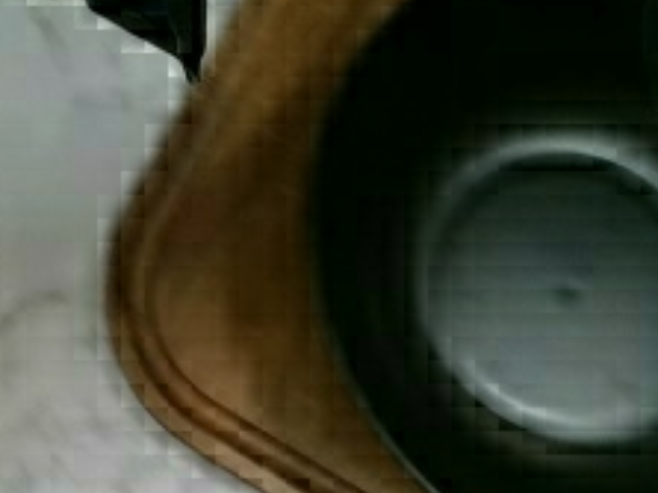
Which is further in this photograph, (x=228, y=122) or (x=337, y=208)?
(x=228, y=122)

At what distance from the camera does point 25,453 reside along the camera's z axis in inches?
11.28

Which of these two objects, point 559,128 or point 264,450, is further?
point 559,128

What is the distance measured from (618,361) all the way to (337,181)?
11.1 centimetres

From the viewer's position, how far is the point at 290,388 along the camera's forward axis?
11.12 inches

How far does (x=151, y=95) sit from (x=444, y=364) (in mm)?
138

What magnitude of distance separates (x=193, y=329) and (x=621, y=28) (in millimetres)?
157

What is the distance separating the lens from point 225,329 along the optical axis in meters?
0.28

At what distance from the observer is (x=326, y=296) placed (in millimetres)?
225

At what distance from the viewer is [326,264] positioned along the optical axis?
232mm

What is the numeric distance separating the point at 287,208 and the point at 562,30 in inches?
3.87

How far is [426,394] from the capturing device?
271 millimetres

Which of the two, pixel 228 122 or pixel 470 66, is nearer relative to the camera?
pixel 470 66

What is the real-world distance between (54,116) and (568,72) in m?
0.17

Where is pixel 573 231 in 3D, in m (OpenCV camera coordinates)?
(0.077, -0.005, 0.299)

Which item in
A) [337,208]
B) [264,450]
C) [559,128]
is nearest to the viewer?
[337,208]

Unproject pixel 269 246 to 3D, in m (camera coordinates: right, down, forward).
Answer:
(-0.019, 0.000, 0.293)

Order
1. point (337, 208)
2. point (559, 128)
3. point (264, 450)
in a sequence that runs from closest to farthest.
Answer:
point (337, 208) → point (264, 450) → point (559, 128)

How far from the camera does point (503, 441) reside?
275 mm

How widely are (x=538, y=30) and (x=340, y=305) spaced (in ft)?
0.35

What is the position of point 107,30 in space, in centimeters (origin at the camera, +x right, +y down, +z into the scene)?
(-8.0, -7.8, 32.6)

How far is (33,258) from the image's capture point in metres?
0.30

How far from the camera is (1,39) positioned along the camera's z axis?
1.059 feet
